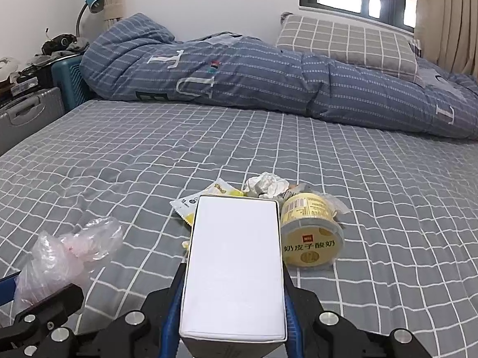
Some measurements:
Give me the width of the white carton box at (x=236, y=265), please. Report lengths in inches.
1.5 inches
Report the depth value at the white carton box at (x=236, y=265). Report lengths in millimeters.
101 millimeters
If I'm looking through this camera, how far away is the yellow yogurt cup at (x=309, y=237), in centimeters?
27.5 centimeters
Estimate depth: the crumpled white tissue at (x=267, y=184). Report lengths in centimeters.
39.8 centimeters
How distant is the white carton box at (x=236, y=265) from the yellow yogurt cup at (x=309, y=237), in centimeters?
19.3 centimeters
